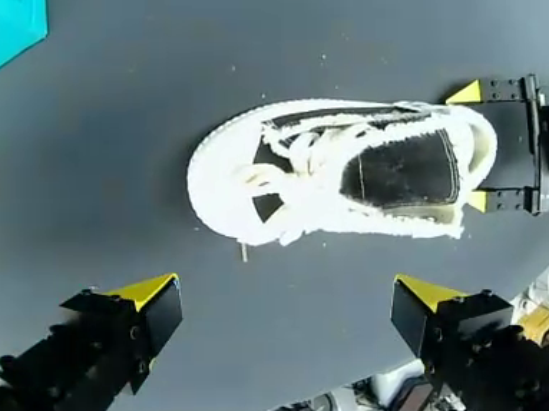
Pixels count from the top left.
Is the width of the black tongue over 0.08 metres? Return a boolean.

false

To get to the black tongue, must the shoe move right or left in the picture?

right

